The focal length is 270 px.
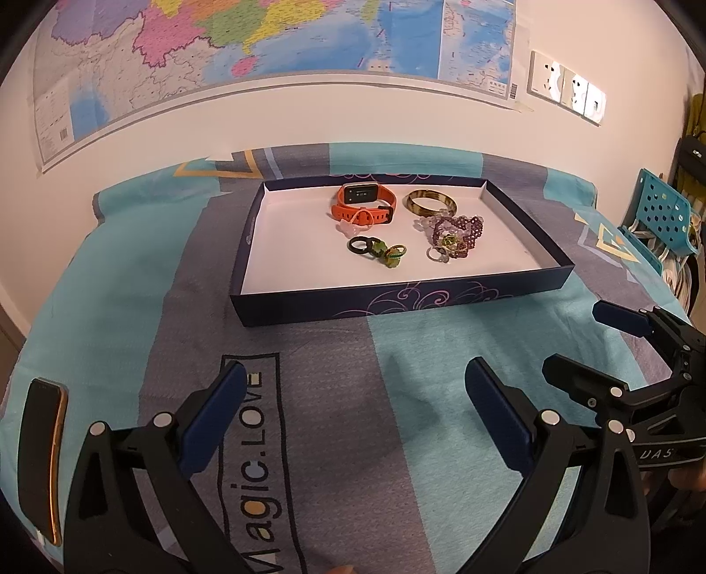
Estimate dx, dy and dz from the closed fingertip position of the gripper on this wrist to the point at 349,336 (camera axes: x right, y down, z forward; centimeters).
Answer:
(-0.4, 0.0, 5.0)

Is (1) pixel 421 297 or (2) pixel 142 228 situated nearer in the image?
(1) pixel 421 297

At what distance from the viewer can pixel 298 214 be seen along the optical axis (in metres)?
0.285

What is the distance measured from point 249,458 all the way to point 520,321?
21.6 centimetres

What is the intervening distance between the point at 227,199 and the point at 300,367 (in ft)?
0.847

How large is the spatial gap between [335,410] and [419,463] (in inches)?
2.25

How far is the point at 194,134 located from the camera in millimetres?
307

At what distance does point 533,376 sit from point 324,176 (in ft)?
0.954

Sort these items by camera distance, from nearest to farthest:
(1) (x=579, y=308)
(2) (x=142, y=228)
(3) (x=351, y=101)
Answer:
(1) (x=579, y=308)
(2) (x=142, y=228)
(3) (x=351, y=101)

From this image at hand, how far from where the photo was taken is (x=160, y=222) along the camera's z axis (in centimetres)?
28.9

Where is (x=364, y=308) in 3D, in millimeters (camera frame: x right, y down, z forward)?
(6, 16, 186)

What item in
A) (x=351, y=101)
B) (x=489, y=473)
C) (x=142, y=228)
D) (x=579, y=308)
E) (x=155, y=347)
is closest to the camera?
(x=489, y=473)

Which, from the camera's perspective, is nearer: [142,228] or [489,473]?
[489,473]

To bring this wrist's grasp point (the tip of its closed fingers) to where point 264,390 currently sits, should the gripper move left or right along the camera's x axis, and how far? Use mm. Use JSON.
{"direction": "left", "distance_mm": 54}

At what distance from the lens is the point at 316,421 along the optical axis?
138mm

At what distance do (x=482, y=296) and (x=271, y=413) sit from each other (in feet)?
0.572

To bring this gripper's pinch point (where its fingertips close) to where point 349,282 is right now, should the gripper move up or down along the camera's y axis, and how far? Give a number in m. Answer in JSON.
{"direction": "up", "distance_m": 0.037}

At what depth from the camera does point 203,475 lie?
10.3 centimetres

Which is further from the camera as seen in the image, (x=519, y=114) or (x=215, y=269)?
(x=519, y=114)

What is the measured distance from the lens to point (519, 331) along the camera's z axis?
0.604 feet

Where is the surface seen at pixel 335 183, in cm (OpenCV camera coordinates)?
(-2.4, -12.1, 30.5)

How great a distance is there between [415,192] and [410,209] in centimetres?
3.7

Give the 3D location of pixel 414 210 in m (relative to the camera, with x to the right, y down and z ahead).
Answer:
(0.067, -0.085, 0.297)

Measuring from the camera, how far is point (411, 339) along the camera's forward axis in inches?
7.10

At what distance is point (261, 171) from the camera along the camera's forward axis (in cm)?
35.3

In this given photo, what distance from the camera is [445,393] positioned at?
15.2 centimetres

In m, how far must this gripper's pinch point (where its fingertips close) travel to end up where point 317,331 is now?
0.058
